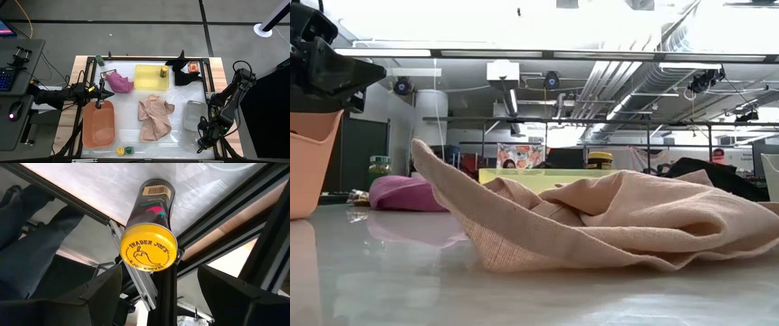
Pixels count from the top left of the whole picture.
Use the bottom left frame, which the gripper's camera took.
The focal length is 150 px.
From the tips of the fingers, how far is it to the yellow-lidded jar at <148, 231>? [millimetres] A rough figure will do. It's 31 millimetres.
